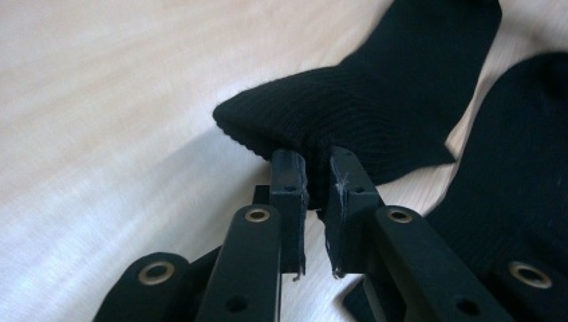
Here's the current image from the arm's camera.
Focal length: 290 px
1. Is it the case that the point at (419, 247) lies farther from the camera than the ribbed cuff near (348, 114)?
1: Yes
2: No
2: No
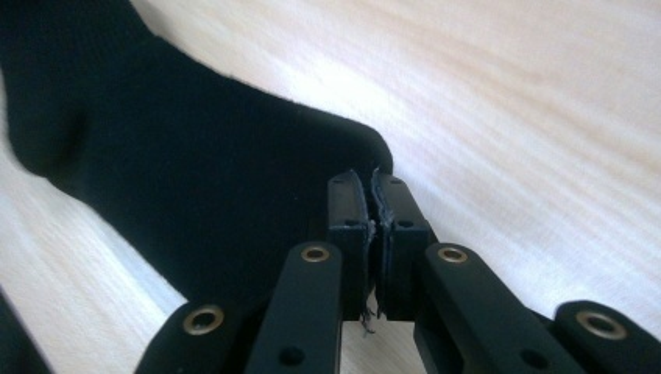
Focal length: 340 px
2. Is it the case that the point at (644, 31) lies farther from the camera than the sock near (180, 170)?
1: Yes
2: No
1: Yes
